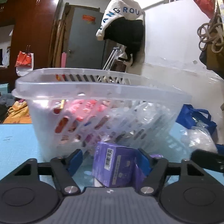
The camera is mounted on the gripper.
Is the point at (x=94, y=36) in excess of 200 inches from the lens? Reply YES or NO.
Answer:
NO
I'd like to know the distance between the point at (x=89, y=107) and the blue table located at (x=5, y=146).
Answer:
Approximately 8 inches
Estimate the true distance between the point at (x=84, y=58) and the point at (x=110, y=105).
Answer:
Approximately 103 inches
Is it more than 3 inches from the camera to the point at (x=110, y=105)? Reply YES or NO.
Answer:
YES
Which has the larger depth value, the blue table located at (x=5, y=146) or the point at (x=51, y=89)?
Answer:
The blue table located at (x=5, y=146)
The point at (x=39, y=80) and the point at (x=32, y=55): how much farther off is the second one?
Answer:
Approximately 60 inches
